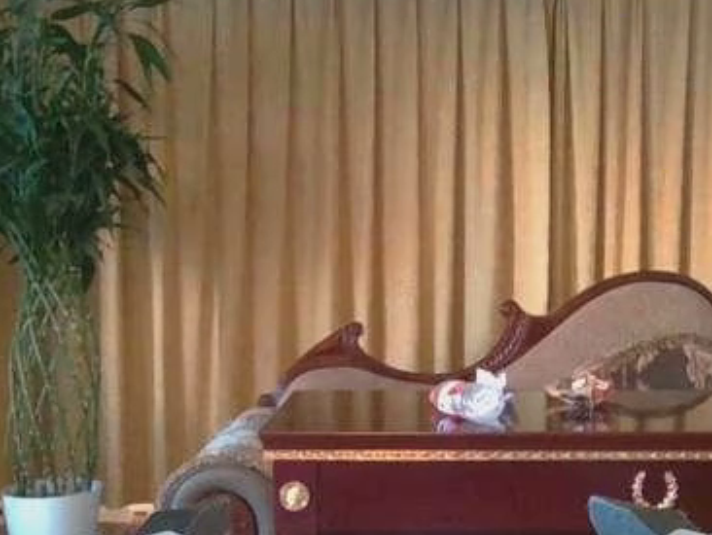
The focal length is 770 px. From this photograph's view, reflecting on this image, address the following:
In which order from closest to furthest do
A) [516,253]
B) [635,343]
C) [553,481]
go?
[553,481], [635,343], [516,253]

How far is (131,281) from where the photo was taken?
3.296 metres

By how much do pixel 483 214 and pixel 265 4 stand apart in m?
1.273

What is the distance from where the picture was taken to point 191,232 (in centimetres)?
330.3

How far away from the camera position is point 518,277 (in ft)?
10.672

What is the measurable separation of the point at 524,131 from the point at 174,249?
5.140ft

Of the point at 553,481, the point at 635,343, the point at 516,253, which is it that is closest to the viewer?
the point at 553,481

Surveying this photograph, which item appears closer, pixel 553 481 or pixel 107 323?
pixel 553 481

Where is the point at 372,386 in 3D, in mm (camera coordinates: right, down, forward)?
(58, 411, 2630)

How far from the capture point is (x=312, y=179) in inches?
129.95

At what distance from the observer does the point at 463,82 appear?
330.8 cm

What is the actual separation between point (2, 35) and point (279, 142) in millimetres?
1121

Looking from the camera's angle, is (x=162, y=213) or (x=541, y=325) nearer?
(x=541, y=325)

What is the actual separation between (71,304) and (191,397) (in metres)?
0.828

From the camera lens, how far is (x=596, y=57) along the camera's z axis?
3321 mm

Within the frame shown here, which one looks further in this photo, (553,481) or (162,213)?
(162,213)

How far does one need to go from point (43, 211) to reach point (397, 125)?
1.475 metres

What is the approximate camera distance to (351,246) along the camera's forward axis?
10.782ft

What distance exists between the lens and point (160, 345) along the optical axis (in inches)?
128.24

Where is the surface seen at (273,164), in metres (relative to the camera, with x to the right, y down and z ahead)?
(-0.348, -0.432, 3.306)

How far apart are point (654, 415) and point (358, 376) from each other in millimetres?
1508

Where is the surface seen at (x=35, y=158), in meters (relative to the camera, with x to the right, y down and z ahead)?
(-1.007, -0.340, 2.468)

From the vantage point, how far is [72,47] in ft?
8.888
